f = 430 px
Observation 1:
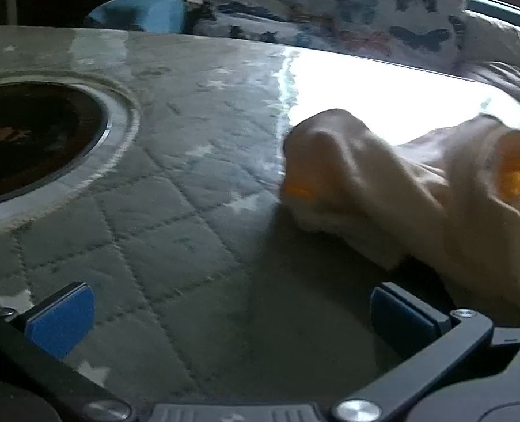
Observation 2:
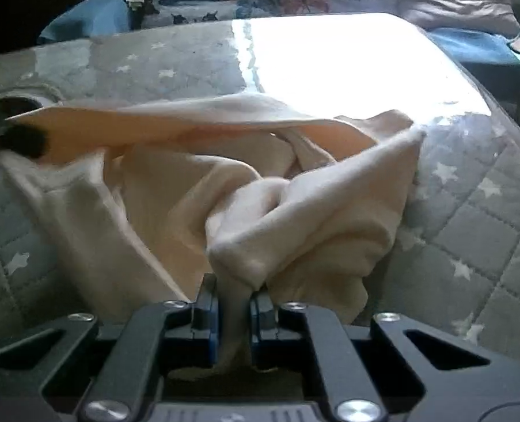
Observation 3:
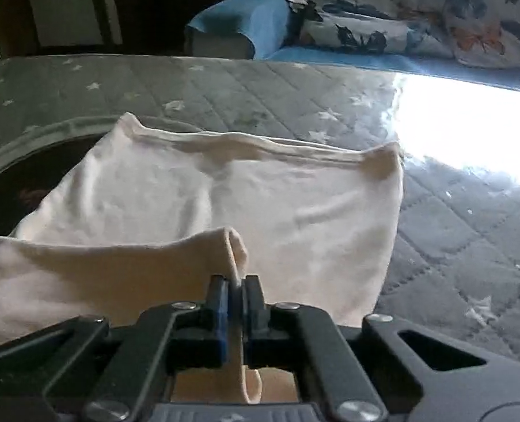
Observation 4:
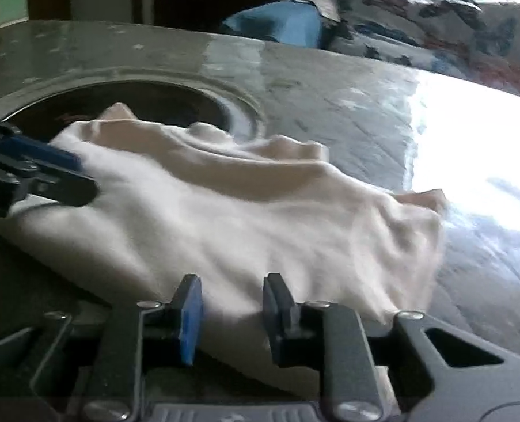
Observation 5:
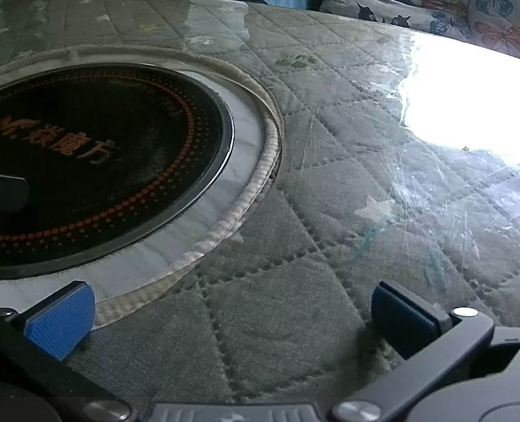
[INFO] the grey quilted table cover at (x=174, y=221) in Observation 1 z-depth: 26cm.
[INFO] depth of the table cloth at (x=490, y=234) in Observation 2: 26cm.
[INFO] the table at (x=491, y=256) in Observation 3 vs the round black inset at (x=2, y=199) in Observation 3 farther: The round black inset.
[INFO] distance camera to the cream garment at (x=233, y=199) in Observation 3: 33cm.
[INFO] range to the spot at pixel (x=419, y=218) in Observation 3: 30cm.
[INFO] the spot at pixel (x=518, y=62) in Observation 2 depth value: 132cm.
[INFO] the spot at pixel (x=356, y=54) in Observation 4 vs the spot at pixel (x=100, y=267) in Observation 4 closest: The spot at pixel (x=100, y=267) in Observation 4.
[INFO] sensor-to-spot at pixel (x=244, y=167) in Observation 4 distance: 23cm.
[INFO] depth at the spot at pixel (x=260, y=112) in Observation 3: 45cm.
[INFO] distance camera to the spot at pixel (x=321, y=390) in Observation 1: 18cm.
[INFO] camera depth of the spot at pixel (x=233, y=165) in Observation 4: 23cm.
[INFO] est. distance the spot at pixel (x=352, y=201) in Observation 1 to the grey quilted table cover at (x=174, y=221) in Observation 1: 11cm.
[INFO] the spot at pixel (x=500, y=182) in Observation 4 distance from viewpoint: 32cm.
